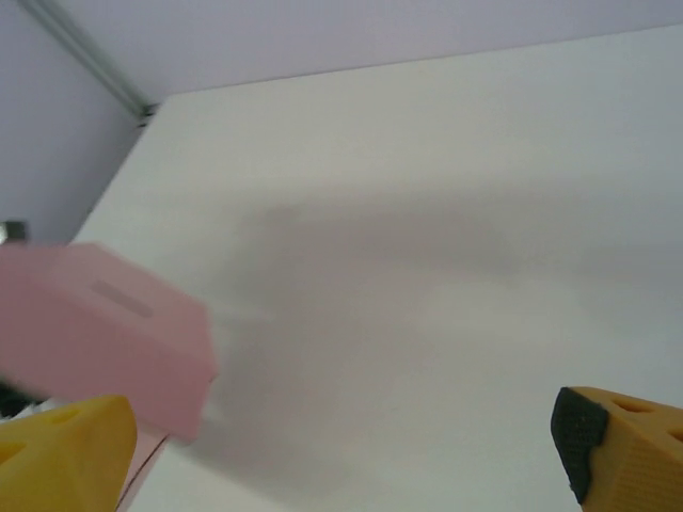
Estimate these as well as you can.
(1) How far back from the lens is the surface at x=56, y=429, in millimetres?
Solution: around 74 mm
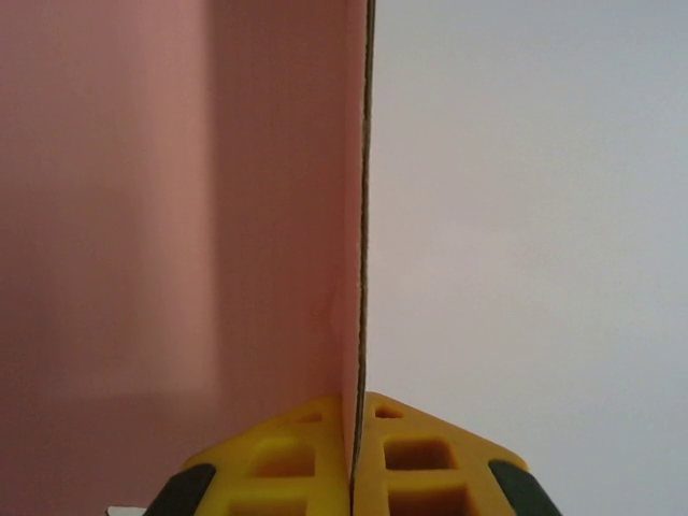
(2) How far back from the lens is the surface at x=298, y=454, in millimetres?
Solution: around 72 mm
